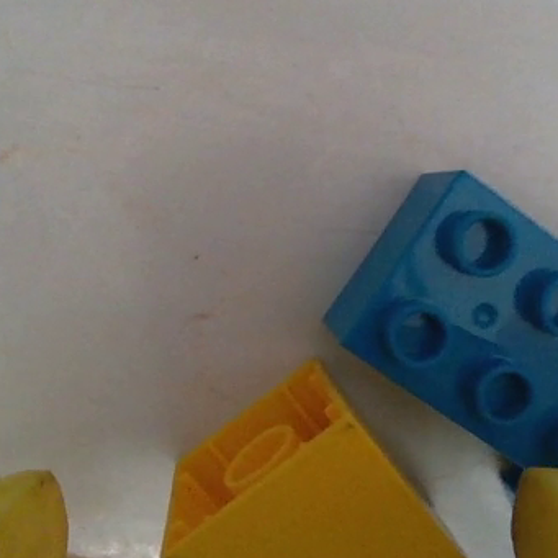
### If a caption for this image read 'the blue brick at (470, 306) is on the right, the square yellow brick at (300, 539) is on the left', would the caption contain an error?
No.

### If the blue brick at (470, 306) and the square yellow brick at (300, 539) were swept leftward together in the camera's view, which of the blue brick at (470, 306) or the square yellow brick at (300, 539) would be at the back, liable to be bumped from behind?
The blue brick.

